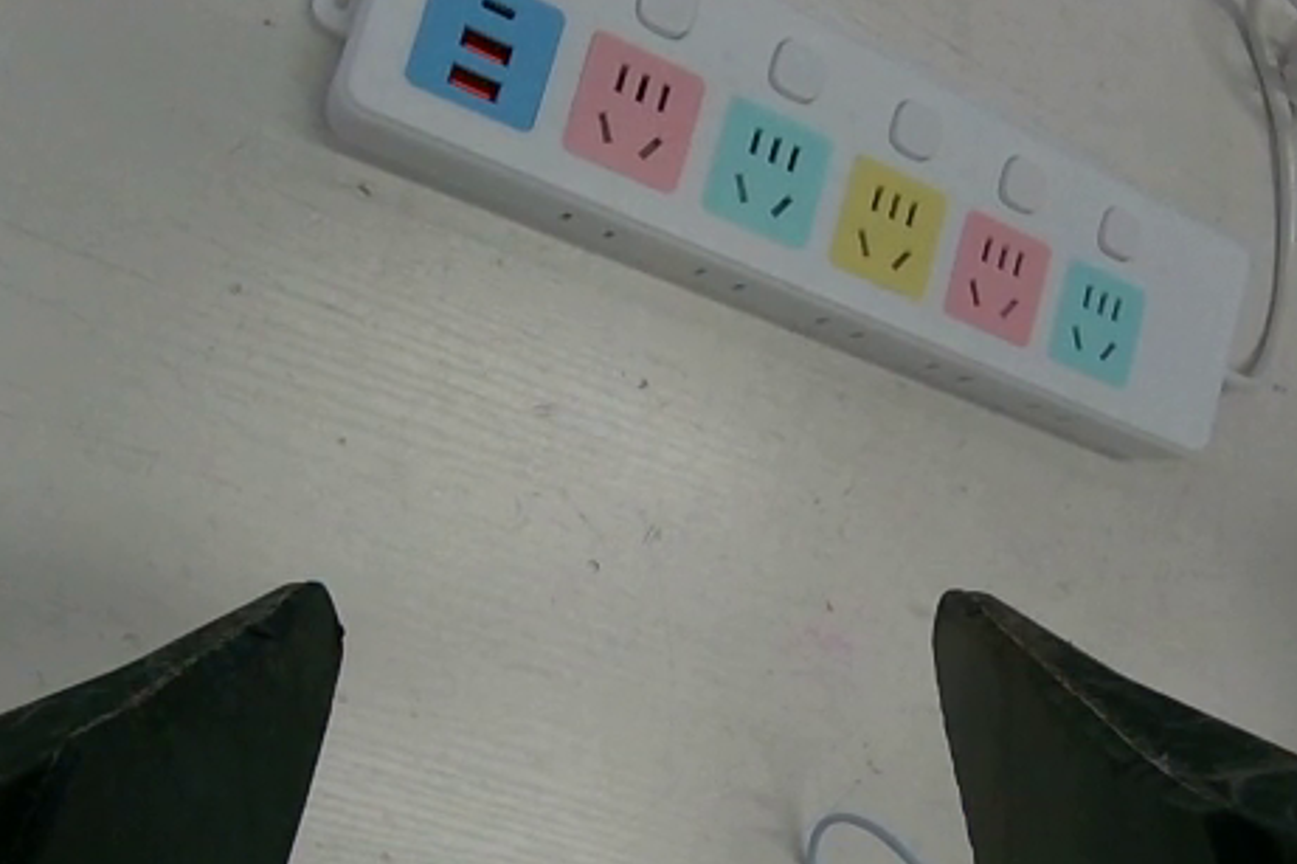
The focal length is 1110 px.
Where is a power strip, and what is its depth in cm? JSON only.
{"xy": [552, 66], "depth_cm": 28.4}
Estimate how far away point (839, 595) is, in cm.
35.9
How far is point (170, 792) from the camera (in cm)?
10.3
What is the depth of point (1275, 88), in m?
0.42
